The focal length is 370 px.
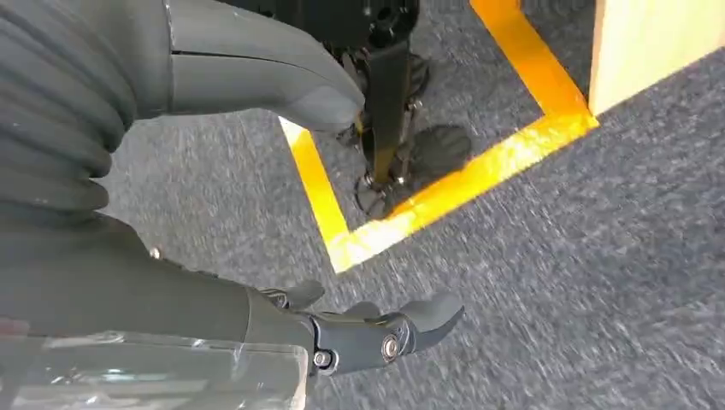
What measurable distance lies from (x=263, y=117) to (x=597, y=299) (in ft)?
2.549

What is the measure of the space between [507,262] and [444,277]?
10.4 centimetres

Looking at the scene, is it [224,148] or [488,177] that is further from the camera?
[224,148]

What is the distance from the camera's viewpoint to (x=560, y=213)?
0.564 metres

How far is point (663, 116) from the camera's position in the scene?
0.529 m

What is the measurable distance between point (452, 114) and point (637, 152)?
291 mm

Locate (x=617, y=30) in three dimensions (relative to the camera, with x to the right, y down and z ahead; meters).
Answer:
(0.285, -0.198, 0.409)

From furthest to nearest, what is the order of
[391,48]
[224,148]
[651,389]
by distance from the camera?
[224,148] > [651,389] > [391,48]

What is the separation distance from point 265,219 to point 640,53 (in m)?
0.717

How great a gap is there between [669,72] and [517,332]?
0.441 metres

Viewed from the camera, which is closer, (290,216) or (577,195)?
(577,195)

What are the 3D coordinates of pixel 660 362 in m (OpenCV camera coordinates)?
(0.384, 0.201, 0.473)

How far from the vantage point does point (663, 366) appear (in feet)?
1.546

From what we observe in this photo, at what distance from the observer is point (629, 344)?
0.491 m

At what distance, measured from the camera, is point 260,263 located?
0.813 m

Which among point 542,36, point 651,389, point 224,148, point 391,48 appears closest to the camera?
point 391,48

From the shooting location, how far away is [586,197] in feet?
1.811

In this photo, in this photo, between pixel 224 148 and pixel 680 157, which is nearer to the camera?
pixel 680 157

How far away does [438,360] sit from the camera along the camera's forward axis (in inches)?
23.58

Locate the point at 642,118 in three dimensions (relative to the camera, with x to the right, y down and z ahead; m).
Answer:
(0.413, -0.132, 0.540)

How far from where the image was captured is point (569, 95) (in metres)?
0.593

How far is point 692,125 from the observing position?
1.682ft

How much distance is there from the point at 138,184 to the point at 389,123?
3.053 feet
